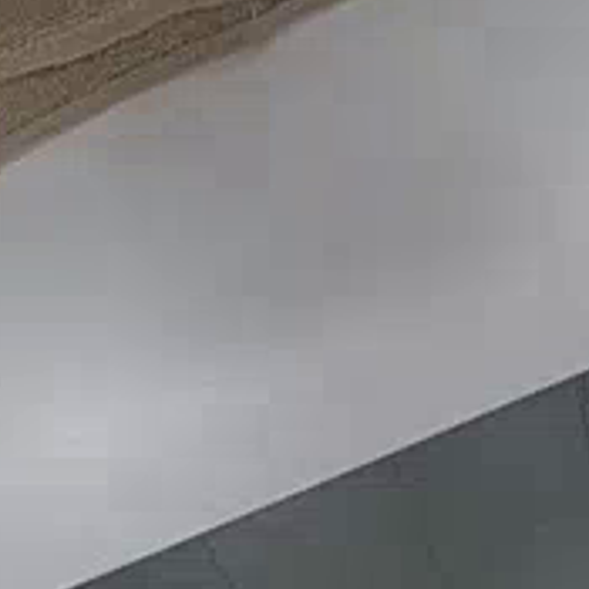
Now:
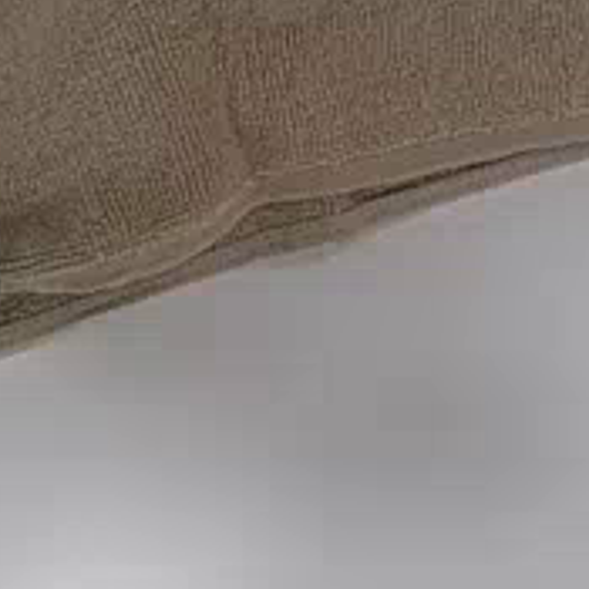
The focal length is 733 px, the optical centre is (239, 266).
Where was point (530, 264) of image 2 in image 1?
[452, 20]
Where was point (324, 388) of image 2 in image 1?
[269, 159]
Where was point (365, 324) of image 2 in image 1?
[301, 94]
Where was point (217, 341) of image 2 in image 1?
[164, 124]
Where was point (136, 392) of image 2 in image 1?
[95, 180]
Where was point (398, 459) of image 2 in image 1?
[342, 217]
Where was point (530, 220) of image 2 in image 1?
out of view
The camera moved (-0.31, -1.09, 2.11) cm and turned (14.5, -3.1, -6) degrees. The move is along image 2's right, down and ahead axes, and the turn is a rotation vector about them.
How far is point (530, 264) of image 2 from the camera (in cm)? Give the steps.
Match in image 1: (452, 20)
Lens distortion: small
Corrected for the turn = (452, 20) rotated by (-14.5, 3.1, 6) degrees = (499, 236)
Disparity in x = 499 - 530 = -31 px
Pixels from centre = 499 - 239 = 260 px
Depth = (focal length · move right - pixels from centre · move ahead) / disparity = (733 · (-0.31) - 260 · 2.11) / (-31) = (-227.23 - 548.6) / (-31) = -775.83 / (-31) = 25.0 cm
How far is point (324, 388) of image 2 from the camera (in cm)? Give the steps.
Match in image 1: (269, 159)
Lens distortion: small
Corrected for the turn = (269, 159) rotated by (-14.5, 3.1, 6) degrees = (310, 351)
Disparity in y = 351 - 388 = -37 px
Pixels from centre = 351 - 266 = 85 px
Depth = (focal length · move down - pixels from centre · move ahead) / disparity = (733 · (-1.09) - 85 · 2.11) / (-37) = (-798.97 - 179.35) / (-37) = -978.32 / (-37) = 26.4 cm
